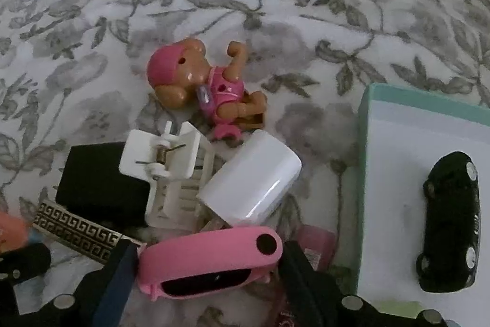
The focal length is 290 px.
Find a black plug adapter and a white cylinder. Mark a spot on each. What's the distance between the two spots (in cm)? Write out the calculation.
Black plug adapter: pixel (100, 185), depth ≈ 14.6 cm
White cylinder: pixel (252, 185), depth ≈ 11.9 cm
Offset across the image ≈ 7.4 cm
Depth offset = 14.6 - 11.9 = 2.7 cm
Straight-line distance = √(offset across the image² + depth offset²) = √(7.4² + 2.7²) = 7.9 cm
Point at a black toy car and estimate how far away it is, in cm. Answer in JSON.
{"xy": [450, 221], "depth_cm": 10.4}
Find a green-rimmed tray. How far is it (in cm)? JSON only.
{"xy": [436, 114], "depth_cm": 13.6}
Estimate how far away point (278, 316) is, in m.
0.120
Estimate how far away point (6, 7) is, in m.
0.384
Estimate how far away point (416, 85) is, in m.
0.166
